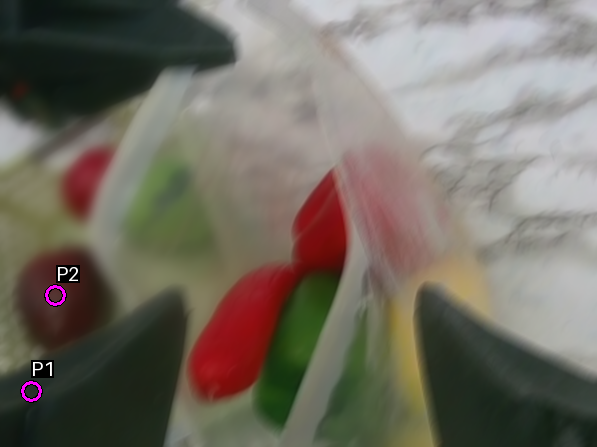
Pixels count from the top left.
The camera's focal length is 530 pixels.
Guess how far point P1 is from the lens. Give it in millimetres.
79mm.

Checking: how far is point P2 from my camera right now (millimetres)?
413mm.

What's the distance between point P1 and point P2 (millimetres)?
366mm.

